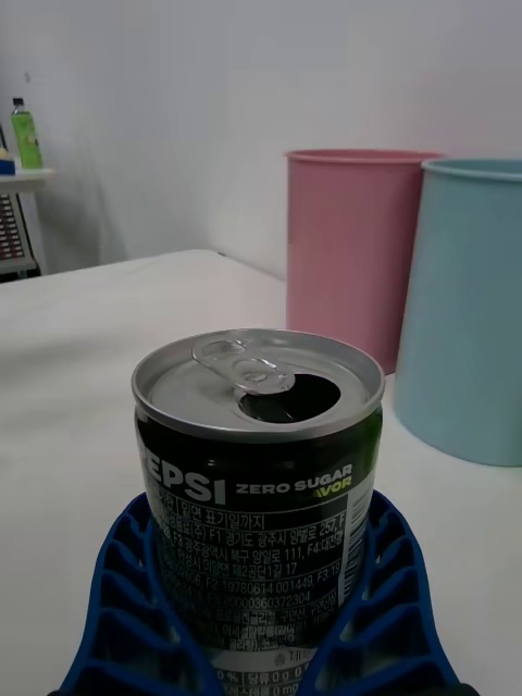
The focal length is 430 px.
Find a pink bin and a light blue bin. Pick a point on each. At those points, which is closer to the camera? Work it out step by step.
Pink bin: pixel (350, 233), depth ≈ 39.5 cm
Light blue bin: pixel (459, 371), depth ≈ 33.0 cm
Compare the depths: 33.0 < 39.5
Closer to the camera: light blue bin
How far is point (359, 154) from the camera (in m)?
0.496
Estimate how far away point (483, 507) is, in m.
0.311
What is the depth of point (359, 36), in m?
0.493
